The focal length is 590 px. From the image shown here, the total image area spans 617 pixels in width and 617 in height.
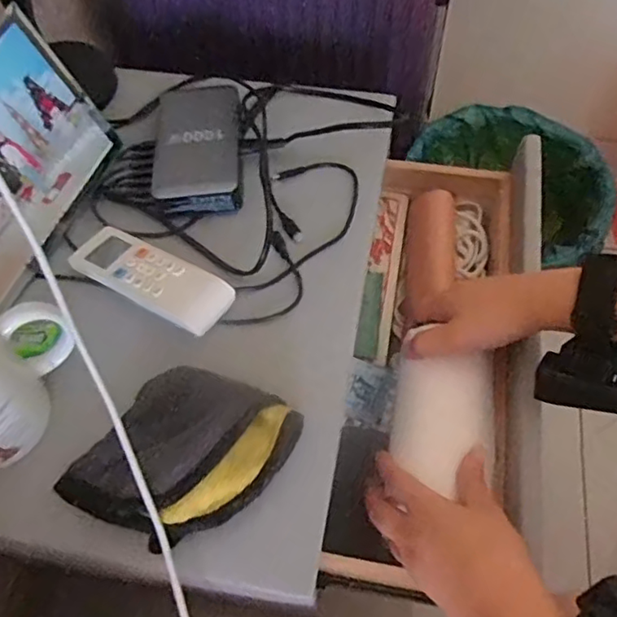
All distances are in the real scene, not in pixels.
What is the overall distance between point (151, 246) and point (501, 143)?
0.53 m

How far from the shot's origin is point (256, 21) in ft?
2.07

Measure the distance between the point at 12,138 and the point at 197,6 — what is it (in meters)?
0.29

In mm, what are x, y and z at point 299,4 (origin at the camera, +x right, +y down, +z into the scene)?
(-10, -313, 611)

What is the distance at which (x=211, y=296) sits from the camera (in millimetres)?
443

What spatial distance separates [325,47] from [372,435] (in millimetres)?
414

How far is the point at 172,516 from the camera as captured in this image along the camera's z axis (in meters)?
0.35

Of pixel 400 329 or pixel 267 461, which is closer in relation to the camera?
pixel 267 461

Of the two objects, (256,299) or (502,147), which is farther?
(502,147)

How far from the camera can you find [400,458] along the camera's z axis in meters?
0.44

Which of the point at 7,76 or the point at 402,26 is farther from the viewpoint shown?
the point at 402,26

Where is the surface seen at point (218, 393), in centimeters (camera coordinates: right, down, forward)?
(-6.1, 5.8, 40.3)

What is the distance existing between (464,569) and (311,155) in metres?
0.34

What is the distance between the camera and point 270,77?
0.68 m

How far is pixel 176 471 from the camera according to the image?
1.189ft

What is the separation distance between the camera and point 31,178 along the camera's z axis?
0.46 m

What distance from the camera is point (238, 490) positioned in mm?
368

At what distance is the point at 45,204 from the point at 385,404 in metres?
0.33

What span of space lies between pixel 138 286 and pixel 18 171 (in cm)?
12.5

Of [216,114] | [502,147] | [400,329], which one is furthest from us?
[502,147]

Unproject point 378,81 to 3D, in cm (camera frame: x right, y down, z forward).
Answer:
(7.7, -25.2, 66.1)

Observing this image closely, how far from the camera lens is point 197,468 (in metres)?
0.37

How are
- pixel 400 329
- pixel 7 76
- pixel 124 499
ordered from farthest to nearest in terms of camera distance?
pixel 400 329 → pixel 7 76 → pixel 124 499
